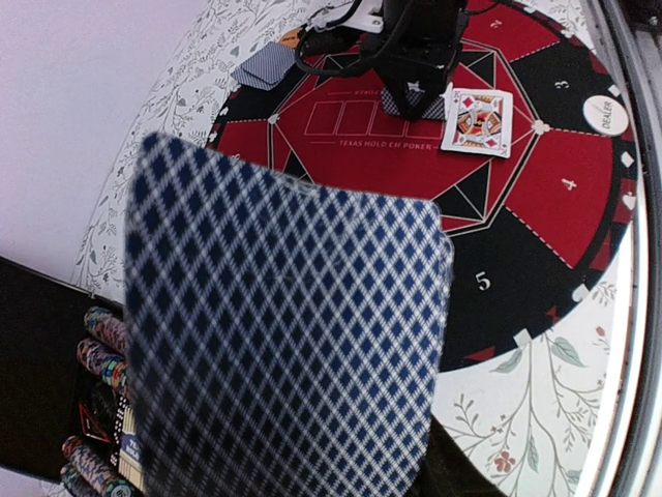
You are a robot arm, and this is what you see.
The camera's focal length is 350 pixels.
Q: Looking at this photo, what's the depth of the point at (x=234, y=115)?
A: 17.0 inches.
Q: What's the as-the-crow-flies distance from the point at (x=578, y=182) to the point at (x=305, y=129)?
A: 11.0 inches.
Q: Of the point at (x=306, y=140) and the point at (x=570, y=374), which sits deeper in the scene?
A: The point at (x=306, y=140).
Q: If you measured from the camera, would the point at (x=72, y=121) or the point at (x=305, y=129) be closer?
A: The point at (x=305, y=129).
